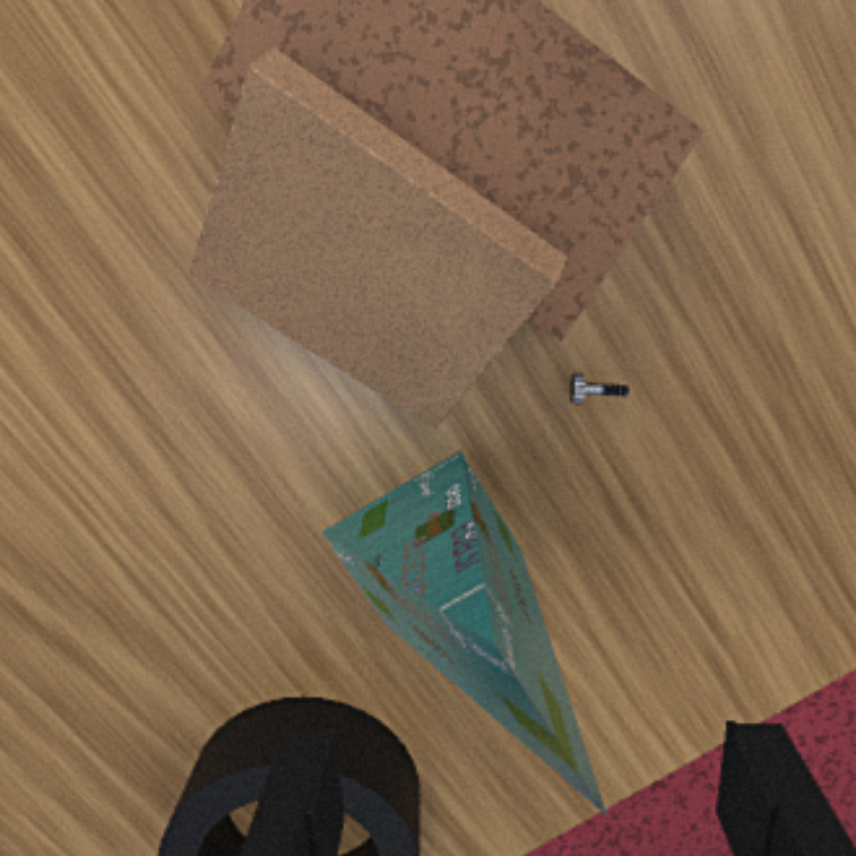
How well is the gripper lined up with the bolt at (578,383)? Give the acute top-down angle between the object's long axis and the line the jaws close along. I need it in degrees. 5
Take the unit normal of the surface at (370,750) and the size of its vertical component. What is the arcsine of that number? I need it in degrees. 0
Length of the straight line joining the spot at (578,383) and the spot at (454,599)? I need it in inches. 5.3
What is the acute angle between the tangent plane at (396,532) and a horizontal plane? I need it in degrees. 90
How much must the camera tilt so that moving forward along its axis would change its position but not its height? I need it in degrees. 77
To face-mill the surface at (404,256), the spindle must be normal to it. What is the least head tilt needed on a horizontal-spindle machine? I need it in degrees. 54
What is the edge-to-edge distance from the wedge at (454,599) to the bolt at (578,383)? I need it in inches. 1.9
